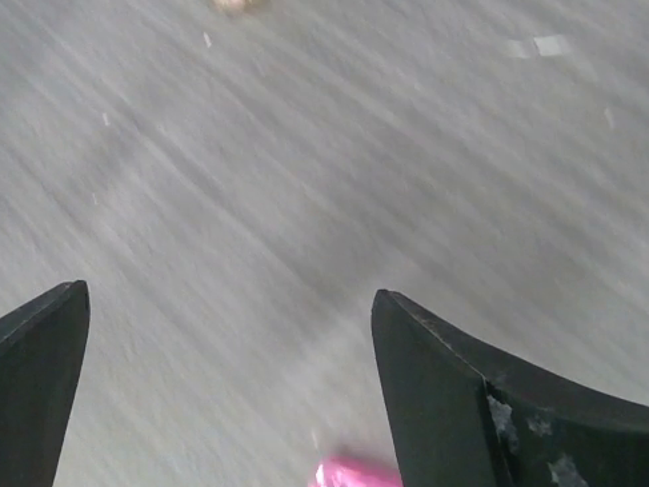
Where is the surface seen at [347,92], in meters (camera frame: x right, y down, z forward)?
(0.010, -0.072, 0.281)

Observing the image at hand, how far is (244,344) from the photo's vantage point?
0.288 meters

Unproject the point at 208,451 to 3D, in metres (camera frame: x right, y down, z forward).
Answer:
(-0.060, 0.107, 0.290)

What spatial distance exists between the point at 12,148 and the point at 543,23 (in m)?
0.292

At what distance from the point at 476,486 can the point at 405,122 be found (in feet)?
0.674

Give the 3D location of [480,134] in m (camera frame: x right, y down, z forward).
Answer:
(0.067, -0.048, 0.267)

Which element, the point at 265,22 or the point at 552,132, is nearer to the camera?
the point at 552,132

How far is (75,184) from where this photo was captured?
0.315m

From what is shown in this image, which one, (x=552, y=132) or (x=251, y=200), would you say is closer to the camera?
(x=552, y=132)

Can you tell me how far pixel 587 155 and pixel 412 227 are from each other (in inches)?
3.00

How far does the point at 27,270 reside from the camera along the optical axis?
1.051 feet

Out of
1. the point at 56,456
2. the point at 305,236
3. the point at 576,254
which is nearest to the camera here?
the point at 56,456

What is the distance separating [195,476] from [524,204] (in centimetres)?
20.6

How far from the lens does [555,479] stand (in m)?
0.070

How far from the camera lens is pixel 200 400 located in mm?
292

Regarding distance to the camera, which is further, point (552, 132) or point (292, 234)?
point (292, 234)

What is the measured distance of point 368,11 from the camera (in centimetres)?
28.0

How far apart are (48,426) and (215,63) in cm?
22.6

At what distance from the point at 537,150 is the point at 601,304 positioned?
69 mm

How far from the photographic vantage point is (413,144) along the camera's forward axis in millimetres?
273

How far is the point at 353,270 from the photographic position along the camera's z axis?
0.909 feet

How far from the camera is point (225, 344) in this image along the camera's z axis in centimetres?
29.0

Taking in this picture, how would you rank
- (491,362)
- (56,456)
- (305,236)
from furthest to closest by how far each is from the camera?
(305,236) → (56,456) → (491,362)
